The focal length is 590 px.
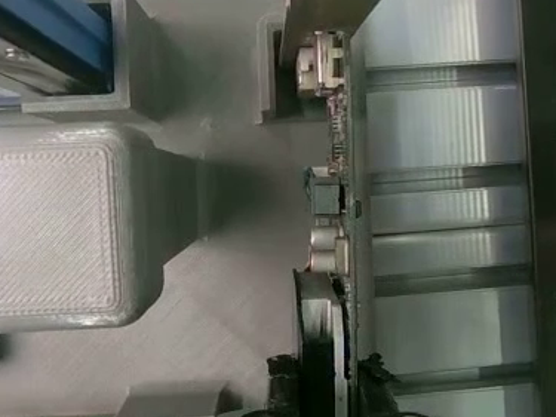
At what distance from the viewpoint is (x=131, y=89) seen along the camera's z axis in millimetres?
184

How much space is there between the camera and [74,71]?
0.527 ft

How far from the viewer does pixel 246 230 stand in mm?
222

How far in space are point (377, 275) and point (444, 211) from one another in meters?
0.036

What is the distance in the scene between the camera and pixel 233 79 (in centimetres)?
22.0

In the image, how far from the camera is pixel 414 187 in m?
0.227

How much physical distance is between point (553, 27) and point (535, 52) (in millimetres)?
11

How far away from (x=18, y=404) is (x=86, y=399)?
26 millimetres

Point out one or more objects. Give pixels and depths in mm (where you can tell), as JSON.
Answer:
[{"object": "gpu", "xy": [334, 181]}, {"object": "gray holder", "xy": [169, 407], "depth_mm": 213}]

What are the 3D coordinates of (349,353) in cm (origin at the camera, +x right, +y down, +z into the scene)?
(1.7, 3.5, 14.1)

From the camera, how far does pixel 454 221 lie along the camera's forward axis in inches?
8.93

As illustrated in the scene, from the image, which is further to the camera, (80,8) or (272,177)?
(272,177)

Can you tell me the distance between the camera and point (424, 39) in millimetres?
223

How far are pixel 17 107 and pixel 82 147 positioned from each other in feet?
0.461

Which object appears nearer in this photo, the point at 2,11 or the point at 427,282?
the point at 2,11

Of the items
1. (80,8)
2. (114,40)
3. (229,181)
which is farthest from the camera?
(229,181)

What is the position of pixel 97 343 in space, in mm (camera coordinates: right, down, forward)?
(-68, 51, 223)

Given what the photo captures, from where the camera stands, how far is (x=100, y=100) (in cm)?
18.2
